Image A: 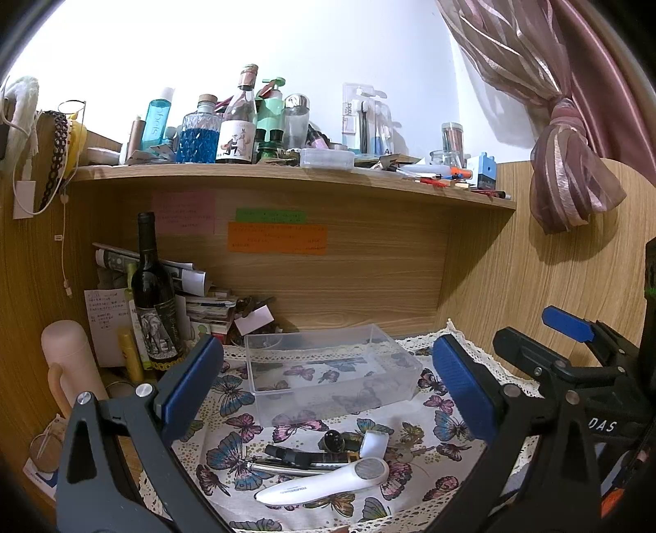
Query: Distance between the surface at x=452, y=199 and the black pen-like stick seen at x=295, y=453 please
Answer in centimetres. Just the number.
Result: 43.3
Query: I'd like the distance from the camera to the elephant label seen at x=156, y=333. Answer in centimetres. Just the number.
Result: 29.7
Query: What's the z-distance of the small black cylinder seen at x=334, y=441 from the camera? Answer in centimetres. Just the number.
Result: 26.0
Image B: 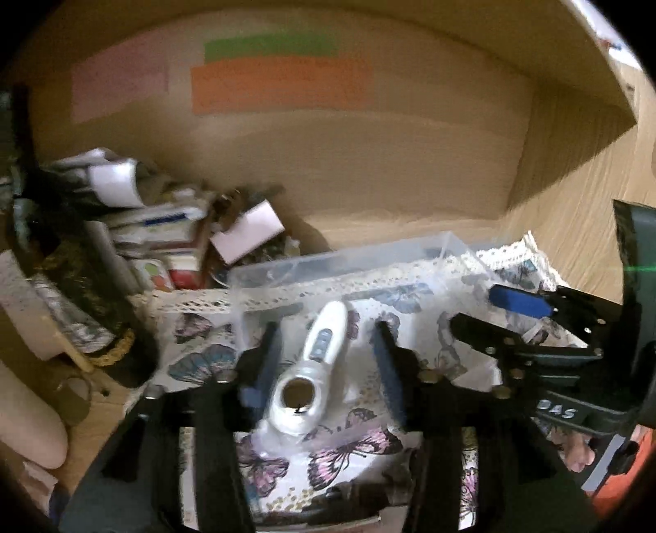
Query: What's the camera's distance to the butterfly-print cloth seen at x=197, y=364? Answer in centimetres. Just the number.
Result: 20.0
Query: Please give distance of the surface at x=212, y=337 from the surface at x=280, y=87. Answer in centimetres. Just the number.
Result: 27.2
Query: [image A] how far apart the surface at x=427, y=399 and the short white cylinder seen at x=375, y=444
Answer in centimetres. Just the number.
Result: 16.9
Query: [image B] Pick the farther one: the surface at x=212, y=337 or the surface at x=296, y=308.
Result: surface at x=296, y=308
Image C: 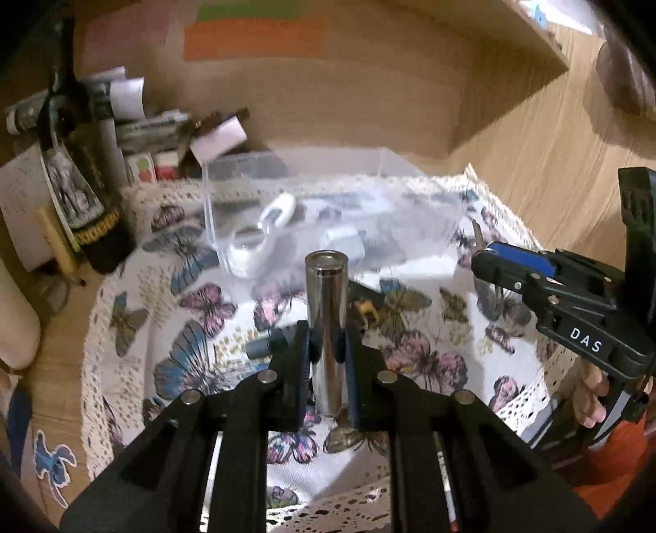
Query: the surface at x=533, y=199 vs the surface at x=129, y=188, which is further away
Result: surface at x=533, y=199
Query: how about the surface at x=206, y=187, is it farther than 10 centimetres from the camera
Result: Yes
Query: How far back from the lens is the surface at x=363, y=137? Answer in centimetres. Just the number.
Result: 40.9
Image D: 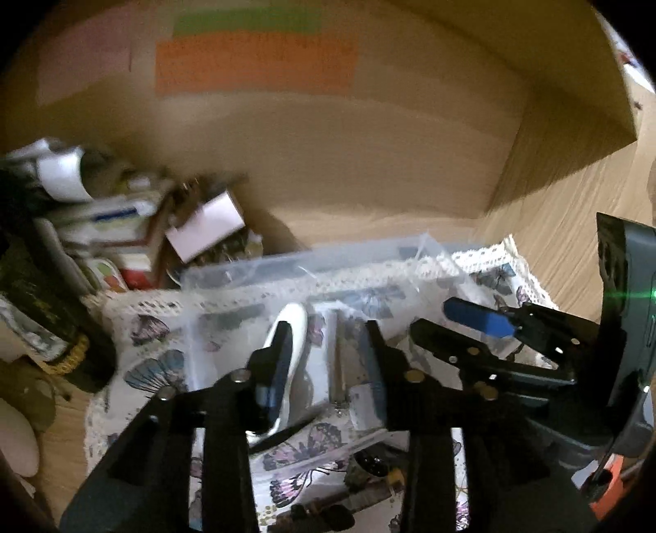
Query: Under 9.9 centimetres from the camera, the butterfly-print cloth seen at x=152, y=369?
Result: No
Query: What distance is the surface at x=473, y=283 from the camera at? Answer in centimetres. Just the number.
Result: 22.0
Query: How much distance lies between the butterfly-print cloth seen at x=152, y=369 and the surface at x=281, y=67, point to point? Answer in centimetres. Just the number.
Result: 30.5
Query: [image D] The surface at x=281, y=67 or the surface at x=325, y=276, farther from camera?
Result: surface at x=325, y=276
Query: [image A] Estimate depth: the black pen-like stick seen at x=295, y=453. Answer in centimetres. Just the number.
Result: 23.1
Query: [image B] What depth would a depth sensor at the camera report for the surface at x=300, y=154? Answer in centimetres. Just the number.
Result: 27.6
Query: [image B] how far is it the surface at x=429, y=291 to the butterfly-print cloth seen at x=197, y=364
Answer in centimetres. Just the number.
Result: 28.4
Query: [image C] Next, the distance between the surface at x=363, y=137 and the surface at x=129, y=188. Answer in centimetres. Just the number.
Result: 37.9
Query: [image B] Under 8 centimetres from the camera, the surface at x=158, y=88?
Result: No
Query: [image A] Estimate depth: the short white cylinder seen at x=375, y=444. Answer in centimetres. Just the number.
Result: 23.9
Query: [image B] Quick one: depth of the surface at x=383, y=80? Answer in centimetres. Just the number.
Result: 23.4
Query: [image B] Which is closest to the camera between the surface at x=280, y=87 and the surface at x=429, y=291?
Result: surface at x=280, y=87
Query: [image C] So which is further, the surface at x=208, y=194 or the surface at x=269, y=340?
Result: surface at x=208, y=194
